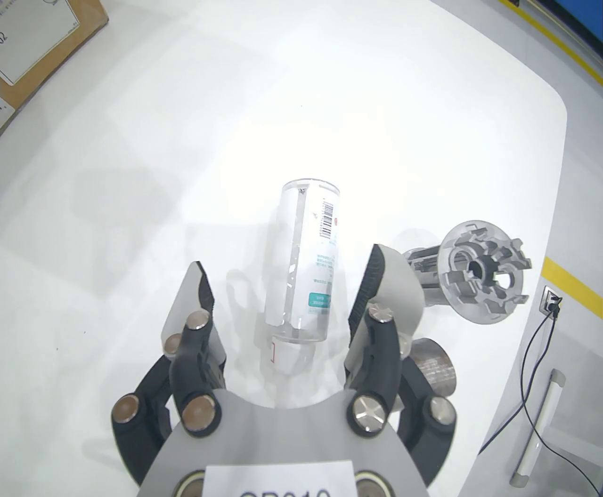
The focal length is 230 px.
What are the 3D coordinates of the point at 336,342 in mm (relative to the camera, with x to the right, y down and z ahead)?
(30, 66, 162)

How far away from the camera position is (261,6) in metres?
0.192

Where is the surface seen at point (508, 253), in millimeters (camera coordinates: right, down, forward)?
(122, 2, 122)

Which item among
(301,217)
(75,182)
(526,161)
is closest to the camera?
(301,217)

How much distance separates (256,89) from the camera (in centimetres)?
17.9

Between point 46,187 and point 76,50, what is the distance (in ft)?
0.408

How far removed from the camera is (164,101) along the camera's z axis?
17.0cm

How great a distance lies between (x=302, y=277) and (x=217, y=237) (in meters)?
0.075

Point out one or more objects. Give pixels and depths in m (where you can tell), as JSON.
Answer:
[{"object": "clear bottle", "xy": [302, 264]}, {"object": "short metal cylinder", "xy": [434, 366], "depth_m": 0.133}]

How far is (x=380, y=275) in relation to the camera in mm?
89

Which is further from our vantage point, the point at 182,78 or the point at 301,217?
the point at 182,78

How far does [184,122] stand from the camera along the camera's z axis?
0.169 meters

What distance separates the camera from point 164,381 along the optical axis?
75 mm

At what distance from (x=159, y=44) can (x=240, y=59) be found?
69 mm

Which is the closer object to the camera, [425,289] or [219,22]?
[425,289]

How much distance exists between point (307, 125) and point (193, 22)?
0.464 feet

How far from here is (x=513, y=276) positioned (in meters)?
0.124

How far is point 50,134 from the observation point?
15.8cm
